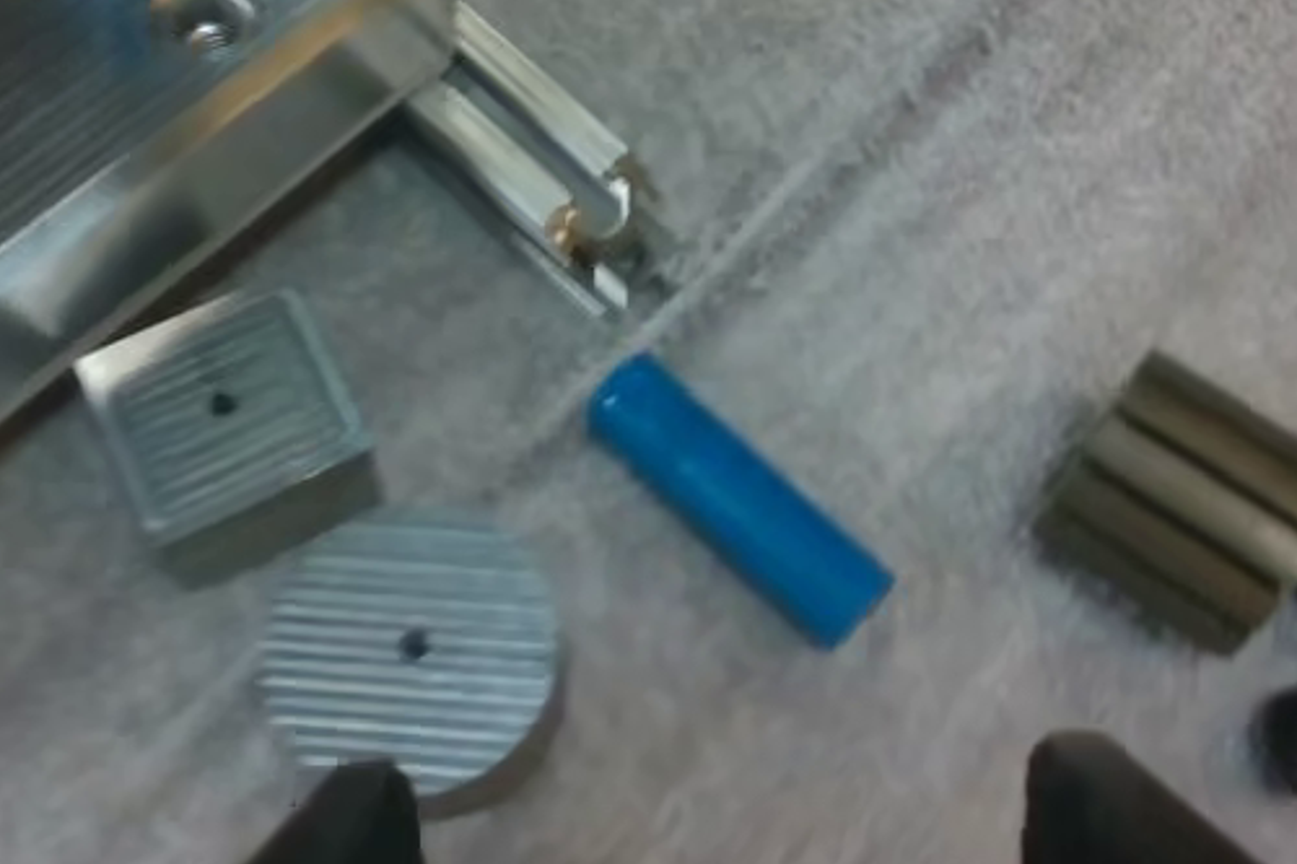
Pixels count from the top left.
Prompt: What's the distance to the square metal block at (239, 442) from the camera position, in cm? Leave out the unit.
Response: 27.4

Prompt: narrower than 4 centimetres, the blue cylinder at (774, 538)? (Y/N)
Response: Y

Prompt: So how far away from us is the metal fixture at (1189, 499) in this picture, in cm? Leave out the unit.
Response: 26.6

Prompt: What gripper opening do I need for the square metal block at (239, 442), in cm? Leave out the unit.
Response: 4.1

Prompt: what length is the blue cylinder at (774, 538)
Report lengths in cm. Leave out the unit.
Response: 6.5

